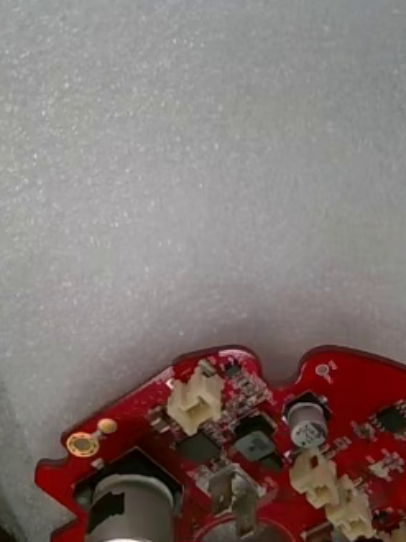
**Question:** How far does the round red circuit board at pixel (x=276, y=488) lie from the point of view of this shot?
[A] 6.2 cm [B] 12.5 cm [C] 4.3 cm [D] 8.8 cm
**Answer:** [B] 12.5 cm

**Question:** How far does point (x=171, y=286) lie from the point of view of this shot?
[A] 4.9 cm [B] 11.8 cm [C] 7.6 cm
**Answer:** [B] 11.8 cm

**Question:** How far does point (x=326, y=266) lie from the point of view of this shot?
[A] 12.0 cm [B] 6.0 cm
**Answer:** [A] 12.0 cm

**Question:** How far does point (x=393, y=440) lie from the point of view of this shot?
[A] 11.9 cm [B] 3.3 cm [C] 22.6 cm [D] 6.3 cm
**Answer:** [A] 11.9 cm

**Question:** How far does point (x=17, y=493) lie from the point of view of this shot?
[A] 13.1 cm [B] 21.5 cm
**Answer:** [A] 13.1 cm

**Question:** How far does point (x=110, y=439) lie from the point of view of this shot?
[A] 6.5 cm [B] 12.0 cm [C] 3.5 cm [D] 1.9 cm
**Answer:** [B] 12.0 cm

